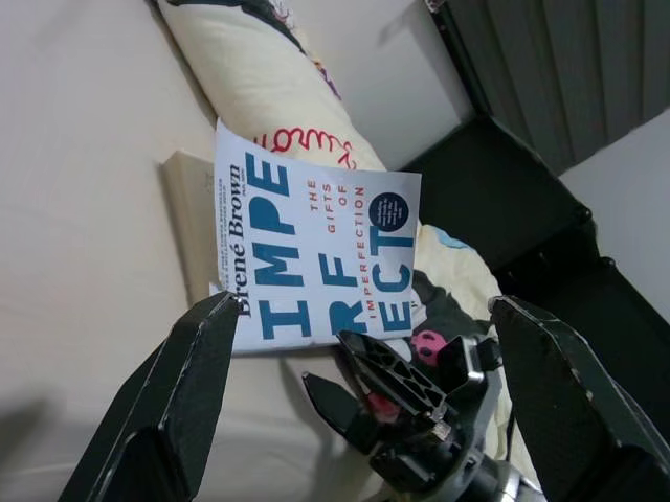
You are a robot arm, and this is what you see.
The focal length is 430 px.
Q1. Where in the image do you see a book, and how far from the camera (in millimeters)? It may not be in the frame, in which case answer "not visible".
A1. (313, 251), 313 mm

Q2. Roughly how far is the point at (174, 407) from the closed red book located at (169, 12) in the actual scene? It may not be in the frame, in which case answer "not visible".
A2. not visible

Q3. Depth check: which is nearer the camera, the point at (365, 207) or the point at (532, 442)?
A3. the point at (532, 442)

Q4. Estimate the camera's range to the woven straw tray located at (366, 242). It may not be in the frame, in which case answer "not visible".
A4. not visible

